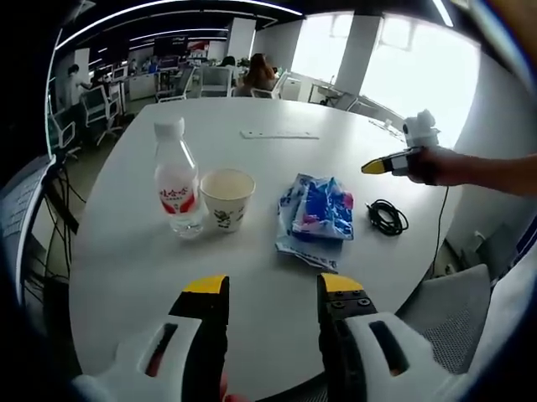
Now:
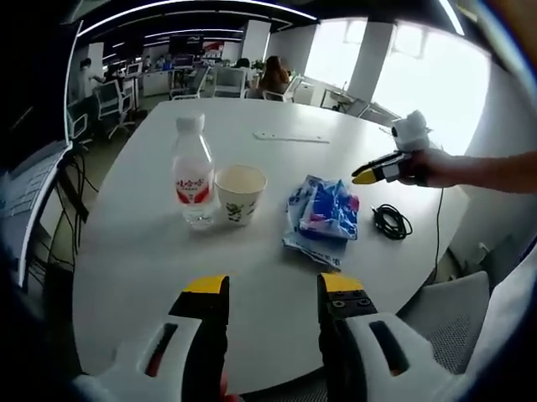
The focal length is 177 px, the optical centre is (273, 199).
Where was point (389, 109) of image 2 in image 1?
[378, 101]
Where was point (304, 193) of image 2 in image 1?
[295, 193]
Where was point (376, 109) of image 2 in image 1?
[364, 102]
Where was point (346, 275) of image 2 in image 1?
[345, 276]
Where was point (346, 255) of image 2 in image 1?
[343, 255]
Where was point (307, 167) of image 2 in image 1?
[297, 164]
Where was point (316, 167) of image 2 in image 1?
[306, 164]
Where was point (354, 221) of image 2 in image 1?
[349, 220]
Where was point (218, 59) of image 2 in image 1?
[204, 58]
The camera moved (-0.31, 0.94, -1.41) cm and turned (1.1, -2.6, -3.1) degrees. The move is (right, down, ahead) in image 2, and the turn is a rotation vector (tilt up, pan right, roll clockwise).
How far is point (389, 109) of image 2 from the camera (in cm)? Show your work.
Same point in image 1: (378, 101)
Lens distortion: too large to triangulate
Depth by eye: about 210.6 cm
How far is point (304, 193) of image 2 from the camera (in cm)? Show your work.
Same point in image 1: (295, 193)
Lens distortion: small
With the camera's turn undone = (295, 193) rotated by (-1.1, 2.6, 3.1) degrees = (303, 198)
Parallax in y = 198 - 193 = 5 px, too small to triangulate
Depth by eye: about 35.9 cm
